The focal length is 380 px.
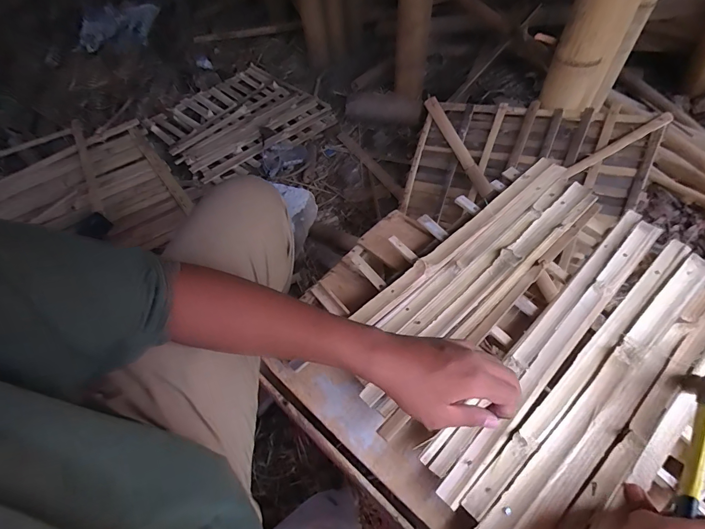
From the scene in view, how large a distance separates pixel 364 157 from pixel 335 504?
0.925m

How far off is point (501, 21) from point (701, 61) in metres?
0.608

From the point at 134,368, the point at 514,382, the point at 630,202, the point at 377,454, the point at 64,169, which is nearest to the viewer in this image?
the point at 514,382

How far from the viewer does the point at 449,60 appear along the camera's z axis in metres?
1.492

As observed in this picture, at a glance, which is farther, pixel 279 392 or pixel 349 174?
pixel 349 174

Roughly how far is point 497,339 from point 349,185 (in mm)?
771

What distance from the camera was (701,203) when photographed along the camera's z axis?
1015 millimetres

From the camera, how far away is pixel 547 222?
1.996ft

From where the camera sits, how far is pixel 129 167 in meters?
1.039

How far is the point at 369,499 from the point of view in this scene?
28.29 inches

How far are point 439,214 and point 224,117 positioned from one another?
0.820 metres

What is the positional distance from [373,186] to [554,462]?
0.894m

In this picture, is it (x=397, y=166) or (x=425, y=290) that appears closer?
(x=425, y=290)

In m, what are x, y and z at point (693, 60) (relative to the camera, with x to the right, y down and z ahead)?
(1.032, -0.619, 1.149)

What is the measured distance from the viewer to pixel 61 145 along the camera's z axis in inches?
45.26

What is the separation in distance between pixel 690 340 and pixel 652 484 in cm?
18.9

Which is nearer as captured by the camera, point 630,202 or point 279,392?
point 279,392

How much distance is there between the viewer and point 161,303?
0.336 metres

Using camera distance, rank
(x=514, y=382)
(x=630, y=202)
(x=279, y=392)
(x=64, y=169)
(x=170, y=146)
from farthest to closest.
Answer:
(x=170, y=146) → (x=64, y=169) → (x=630, y=202) → (x=279, y=392) → (x=514, y=382)

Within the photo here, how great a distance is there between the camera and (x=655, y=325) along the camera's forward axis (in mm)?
499

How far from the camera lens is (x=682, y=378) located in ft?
1.503

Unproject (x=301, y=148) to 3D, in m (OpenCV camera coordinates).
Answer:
(-0.163, -0.367, 1.200)

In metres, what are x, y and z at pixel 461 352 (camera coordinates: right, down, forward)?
(0.104, 0.084, 0.362)
